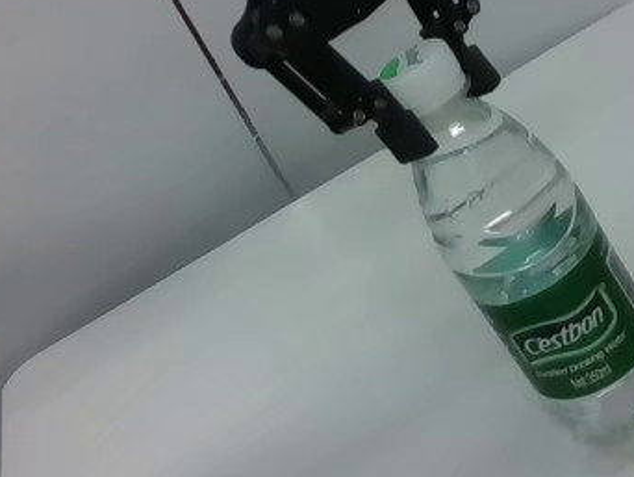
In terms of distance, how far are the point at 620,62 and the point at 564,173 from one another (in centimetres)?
40.5

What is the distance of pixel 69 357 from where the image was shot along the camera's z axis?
0.817 m

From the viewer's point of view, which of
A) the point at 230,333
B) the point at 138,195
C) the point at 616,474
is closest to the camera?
the point at 616,474

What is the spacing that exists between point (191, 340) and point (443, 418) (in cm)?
24.8

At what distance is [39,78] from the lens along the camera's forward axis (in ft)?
2.642

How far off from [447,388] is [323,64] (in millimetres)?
239

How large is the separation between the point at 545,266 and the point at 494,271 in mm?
20

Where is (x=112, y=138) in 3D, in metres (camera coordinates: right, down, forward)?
(-0.147, -0.073, 0.835)

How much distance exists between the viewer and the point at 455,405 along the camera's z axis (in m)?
0.552

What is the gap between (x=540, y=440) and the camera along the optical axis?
0.501 metres

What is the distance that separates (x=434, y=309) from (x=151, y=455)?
0.590 feet

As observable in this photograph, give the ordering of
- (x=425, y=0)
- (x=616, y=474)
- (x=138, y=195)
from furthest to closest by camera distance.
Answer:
1. (x=138, y=195)
2. (x=616, y=474)
3. (x=425, y=0)

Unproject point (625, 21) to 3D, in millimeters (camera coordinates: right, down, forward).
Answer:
(239, -169, 853)

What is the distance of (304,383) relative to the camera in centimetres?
63.9

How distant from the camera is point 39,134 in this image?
2.681ft

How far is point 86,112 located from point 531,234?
48.7 centimetres

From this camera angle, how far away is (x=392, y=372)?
23.82 inches

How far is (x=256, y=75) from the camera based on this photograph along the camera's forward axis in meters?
0.849

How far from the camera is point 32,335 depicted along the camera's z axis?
865 millimetres

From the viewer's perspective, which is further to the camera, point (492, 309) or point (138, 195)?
point (138, 195)

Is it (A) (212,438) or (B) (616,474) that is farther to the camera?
(A) (212,438)

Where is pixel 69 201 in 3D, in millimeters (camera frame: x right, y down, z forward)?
(-178, -27, 840)
